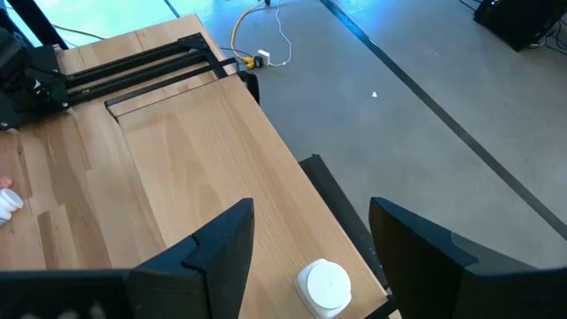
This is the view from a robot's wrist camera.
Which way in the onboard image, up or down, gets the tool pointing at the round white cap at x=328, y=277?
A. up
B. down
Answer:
B. down
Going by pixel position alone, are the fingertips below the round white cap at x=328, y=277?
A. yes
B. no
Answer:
B. no
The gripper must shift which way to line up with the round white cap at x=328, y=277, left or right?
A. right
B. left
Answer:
A. right
